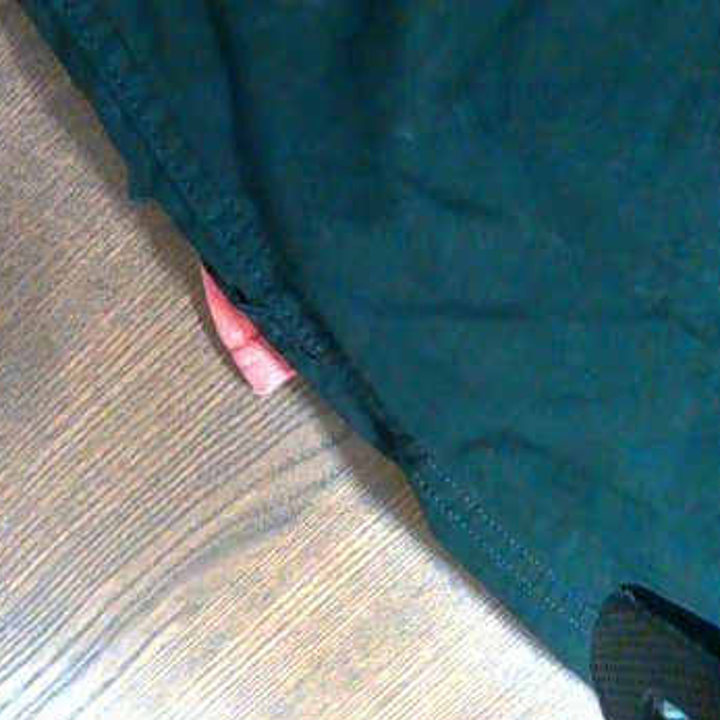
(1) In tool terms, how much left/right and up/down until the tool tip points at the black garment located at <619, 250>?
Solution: Right: 104 millimetres / up: 19 millimetres
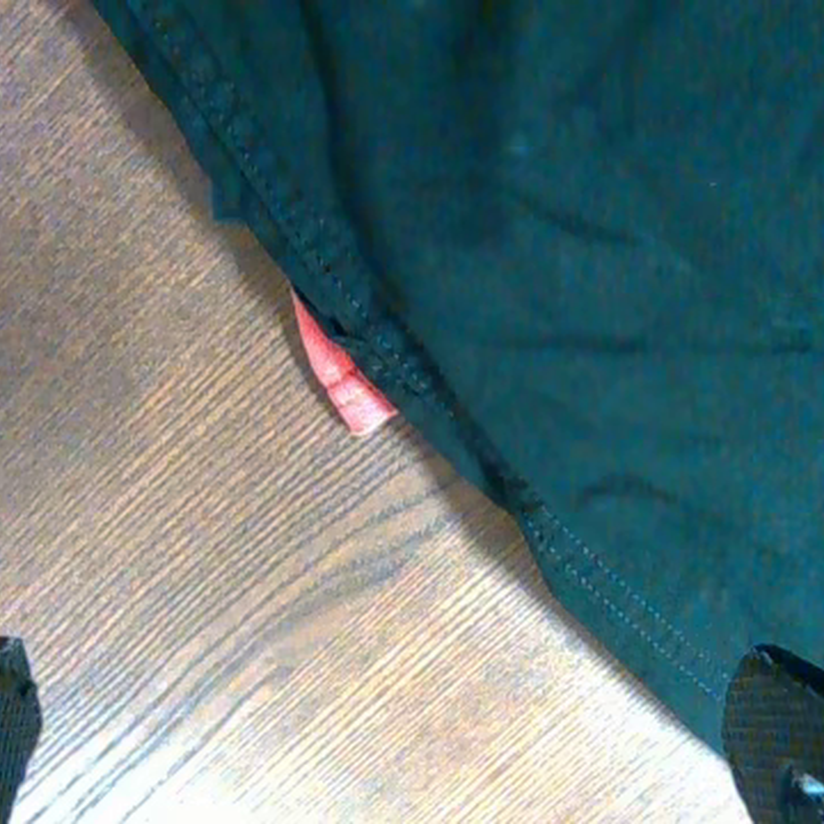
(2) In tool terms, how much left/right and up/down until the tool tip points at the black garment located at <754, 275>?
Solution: Right: 104 millimetres / up: 19 millimetres
